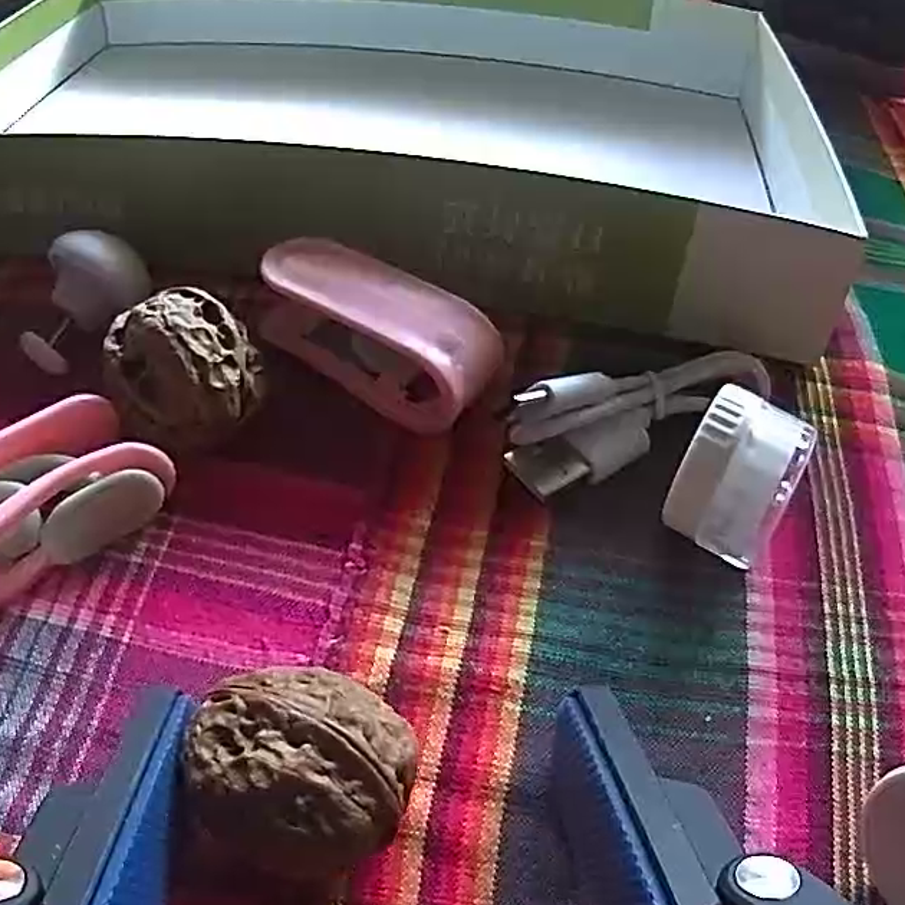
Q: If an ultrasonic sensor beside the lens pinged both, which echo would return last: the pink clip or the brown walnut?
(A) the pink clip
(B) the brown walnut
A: (A) the pink clip
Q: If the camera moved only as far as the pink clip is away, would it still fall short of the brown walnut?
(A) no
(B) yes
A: (A) no
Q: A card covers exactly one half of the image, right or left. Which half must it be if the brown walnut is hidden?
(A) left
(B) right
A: (A) left
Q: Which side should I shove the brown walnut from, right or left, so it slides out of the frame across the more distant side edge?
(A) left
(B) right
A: (A) left
